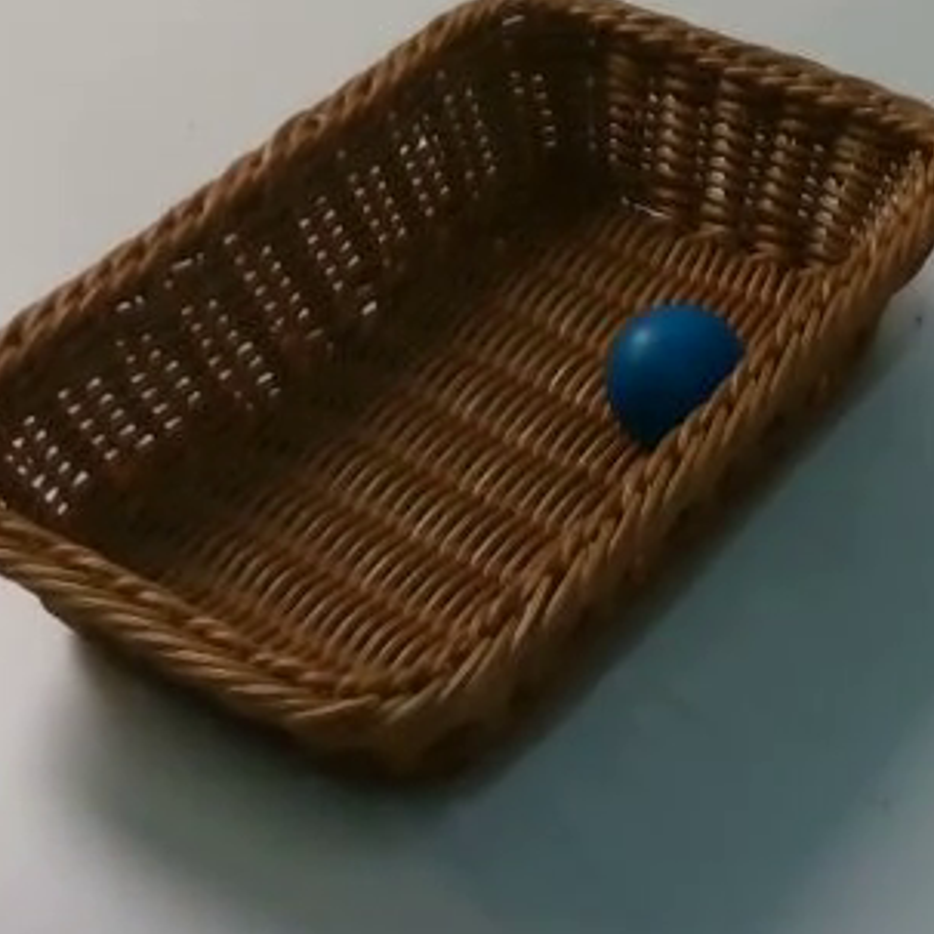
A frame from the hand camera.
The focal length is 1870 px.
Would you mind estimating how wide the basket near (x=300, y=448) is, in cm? 18.4
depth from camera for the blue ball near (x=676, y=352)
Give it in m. 0.548
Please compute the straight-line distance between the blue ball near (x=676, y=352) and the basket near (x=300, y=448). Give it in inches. 4.9
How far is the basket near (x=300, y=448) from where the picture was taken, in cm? 58.0
